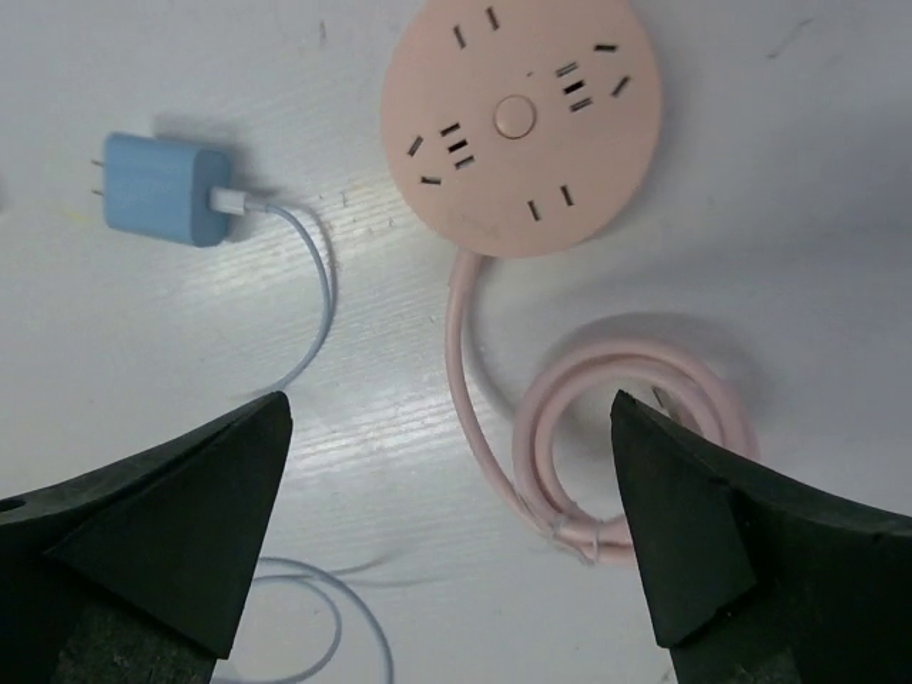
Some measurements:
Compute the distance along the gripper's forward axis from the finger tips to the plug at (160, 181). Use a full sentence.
The forward offset of the plug at (160, 181) from the gripper's fingertips along the approach axis is 111 mm.
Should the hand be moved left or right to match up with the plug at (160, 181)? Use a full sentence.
To line up with the plug at (160, 181), the gripper must shift left.
